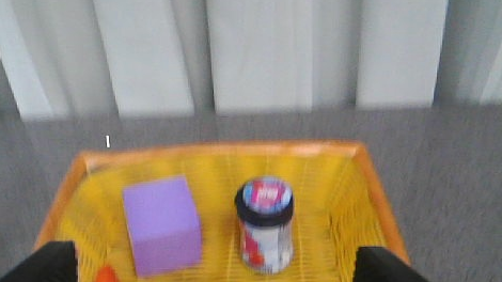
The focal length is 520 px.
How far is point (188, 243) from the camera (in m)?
0.448
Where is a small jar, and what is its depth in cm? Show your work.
Position in the image: (264, 201)
Endpoints: (264, 176), (264, 272)
Size in the image = 272 - 176 = 96 px
Actual size ≈ 8.5 cm
Distance = focal length · actual size / size in the image = 520 · 8.5 / 96 = 46.0 cm
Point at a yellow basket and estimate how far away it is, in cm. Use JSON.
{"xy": [342, 215], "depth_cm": 49.1}
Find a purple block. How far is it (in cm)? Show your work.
Position in the image: (163, 225)
Endpoints: (155, 180), (172, 269)
Size in the image = √((172 - 155)² + (269 - 180)²) = 91 px
Actual size ≈ 8.1 cm
Distance = focal length · actual size / size in the image = 520 · 8.1 / 91 = 46.3 cm
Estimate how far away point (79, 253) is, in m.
0.460
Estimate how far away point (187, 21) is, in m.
0.631
